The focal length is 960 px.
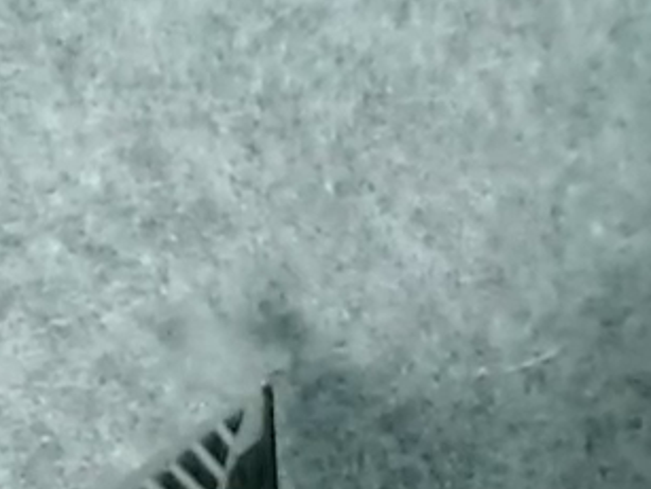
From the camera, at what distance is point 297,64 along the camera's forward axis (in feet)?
0.395

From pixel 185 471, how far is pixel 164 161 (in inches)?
1.54

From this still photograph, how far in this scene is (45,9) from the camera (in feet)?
0.394

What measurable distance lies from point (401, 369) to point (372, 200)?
2.3cm

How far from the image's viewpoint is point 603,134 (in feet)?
0.397

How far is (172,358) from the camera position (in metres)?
0.127

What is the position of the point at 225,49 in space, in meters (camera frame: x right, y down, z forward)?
(-0.012, -0.024, 0.120)

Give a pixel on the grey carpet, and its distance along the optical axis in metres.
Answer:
(340, 56), 0.120 metres

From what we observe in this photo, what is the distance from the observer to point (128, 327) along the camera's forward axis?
127 mm

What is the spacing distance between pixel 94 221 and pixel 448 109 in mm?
47

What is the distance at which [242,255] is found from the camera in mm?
125

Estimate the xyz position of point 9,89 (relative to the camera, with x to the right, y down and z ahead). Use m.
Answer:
(-0.039, -0.019, 0.122)

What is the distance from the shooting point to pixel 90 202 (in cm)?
12.4

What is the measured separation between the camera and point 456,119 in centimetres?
12.1
